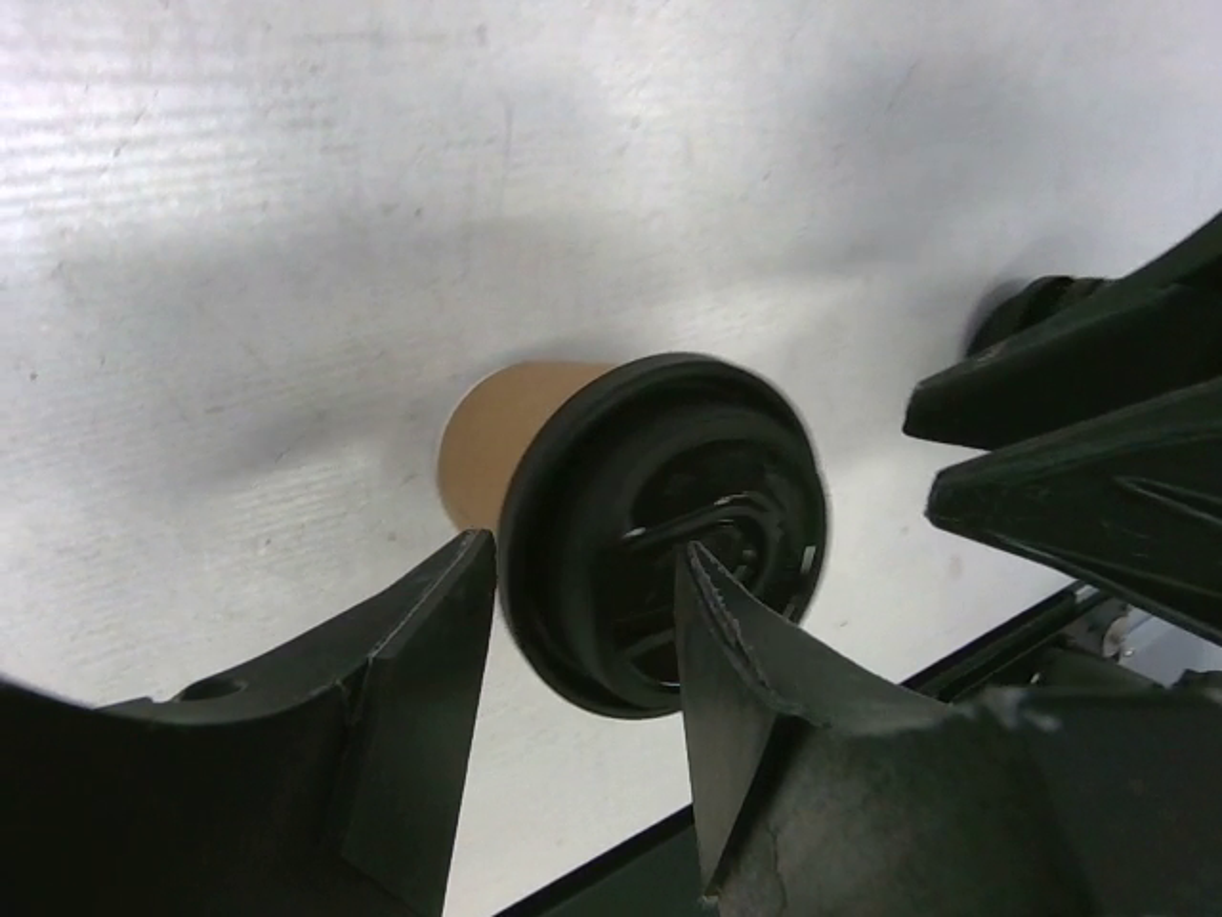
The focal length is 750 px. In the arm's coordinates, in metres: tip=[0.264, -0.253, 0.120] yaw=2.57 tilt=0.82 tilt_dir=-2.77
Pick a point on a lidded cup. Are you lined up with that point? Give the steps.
Lidded cup: at (661, 526)
Where the gripper would land if lowered straight down: (572, 547)
Gap right in the image ≈ 0.020 m
Gap up in the image ≈ 0.002 m
Image right, in the arm's axes = (cos(yaw), sin(yaw)) = (cos(2.57), sin(2.57)) = (-0.841, 0.541)
Image up, in the arm's axes = (-sin(yaw), cos(yaw)) = (-0.541, -0.841)
Move = gap right * image right + gap up * image up = 0.020 * (-0.841, 0.541) + 0.002 * (-0.541, -0.841) = (-0.018, 0.009) m
Goal = tip + move = (0.264, -0.253) + (-0.018, 0.009) = (0.246, -0.244) m
Distance to move = sqrt((-0.018)^2 + 0.009^2) = 0.02012 m
Lined up (within 0.02 m)? 0.02012 >= 0.02, so no
